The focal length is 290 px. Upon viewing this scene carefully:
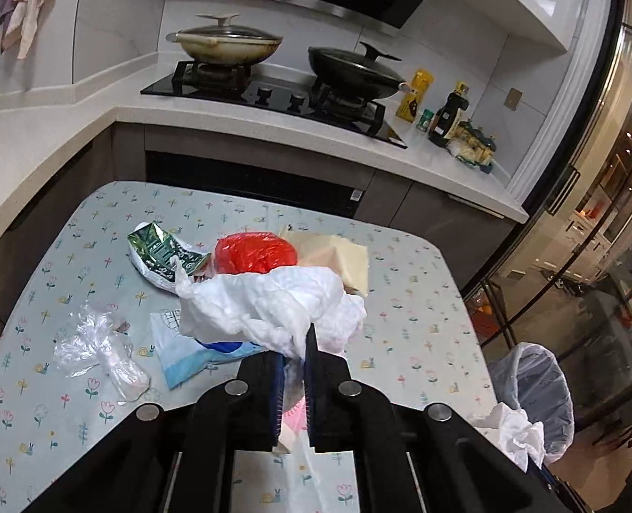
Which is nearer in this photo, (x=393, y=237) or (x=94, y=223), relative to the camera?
(x=94, y=223)

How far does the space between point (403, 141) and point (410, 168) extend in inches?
7.64

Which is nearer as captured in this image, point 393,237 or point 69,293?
point 69,293

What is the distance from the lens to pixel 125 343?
9.06 inches

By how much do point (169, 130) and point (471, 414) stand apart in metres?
0.806

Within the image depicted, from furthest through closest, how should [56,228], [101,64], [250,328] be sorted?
[101,64] > [56,228] > [250,328]

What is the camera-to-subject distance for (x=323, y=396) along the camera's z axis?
0.078m

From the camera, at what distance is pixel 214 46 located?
1.890ft

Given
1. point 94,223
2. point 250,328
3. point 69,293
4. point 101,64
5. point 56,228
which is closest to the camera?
point 250,328

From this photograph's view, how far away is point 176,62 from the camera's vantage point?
884 mm

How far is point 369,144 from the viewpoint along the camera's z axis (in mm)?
692

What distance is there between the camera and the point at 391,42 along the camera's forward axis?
903 mm

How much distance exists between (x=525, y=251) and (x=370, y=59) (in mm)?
2040

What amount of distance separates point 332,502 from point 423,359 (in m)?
0.222

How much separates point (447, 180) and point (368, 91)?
350 mm

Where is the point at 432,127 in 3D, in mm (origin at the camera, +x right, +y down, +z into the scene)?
(464, -503, 996)

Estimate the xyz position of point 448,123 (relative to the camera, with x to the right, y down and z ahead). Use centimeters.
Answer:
(49.4, -48.4, 90.3)

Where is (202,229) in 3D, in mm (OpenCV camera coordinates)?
(-169, -41, 409)

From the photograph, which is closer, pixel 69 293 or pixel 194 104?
pixel 69 293

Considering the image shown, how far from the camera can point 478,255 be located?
3.254 feet

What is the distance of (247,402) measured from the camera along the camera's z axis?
0.074 meters

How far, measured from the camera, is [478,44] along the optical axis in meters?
0.886

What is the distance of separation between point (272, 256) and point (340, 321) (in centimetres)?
16.3
